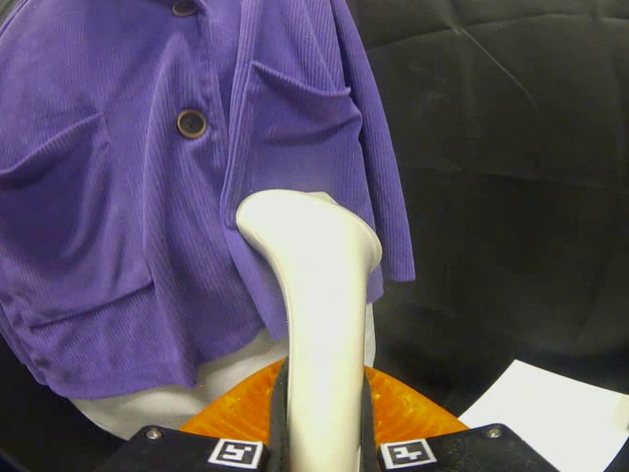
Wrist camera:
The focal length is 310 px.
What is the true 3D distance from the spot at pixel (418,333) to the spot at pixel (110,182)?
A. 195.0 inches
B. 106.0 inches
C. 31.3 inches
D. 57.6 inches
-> C
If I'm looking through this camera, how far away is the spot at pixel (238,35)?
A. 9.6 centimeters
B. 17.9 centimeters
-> B
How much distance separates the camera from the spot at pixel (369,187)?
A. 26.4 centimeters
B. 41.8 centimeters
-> A
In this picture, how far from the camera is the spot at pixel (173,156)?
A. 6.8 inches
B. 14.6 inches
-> A
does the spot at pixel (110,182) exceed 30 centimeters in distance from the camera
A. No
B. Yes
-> A
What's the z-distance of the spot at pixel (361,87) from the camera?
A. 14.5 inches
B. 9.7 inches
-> B
